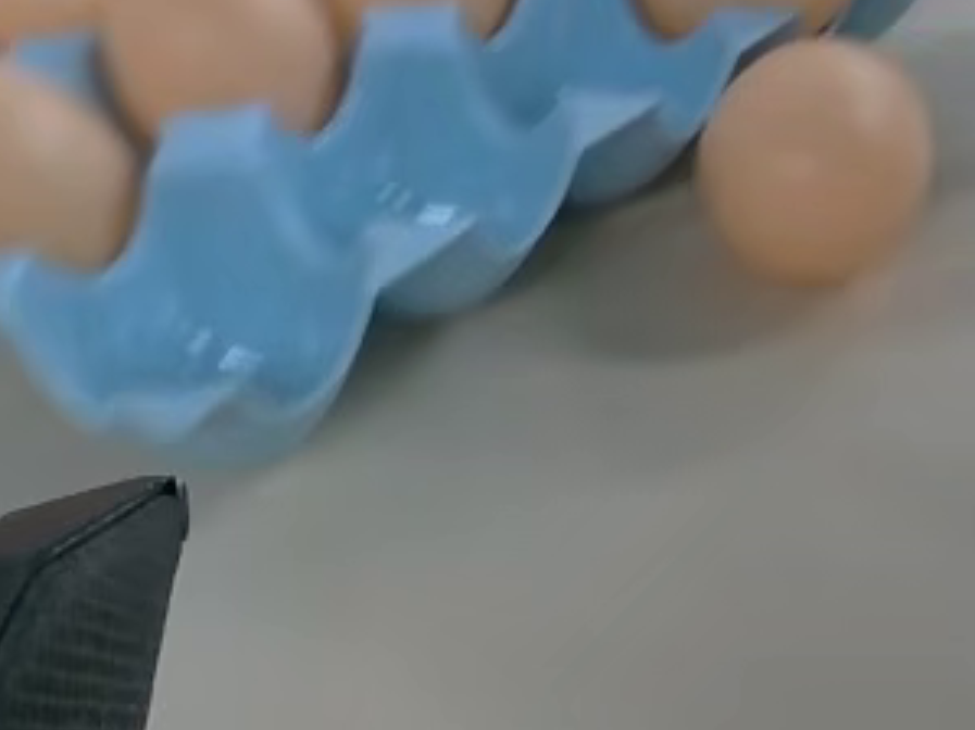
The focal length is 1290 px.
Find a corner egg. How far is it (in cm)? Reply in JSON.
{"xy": [210, 27], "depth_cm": 21.9}
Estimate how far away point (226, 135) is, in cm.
20.6
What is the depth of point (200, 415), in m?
0.166
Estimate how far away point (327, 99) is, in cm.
22.8
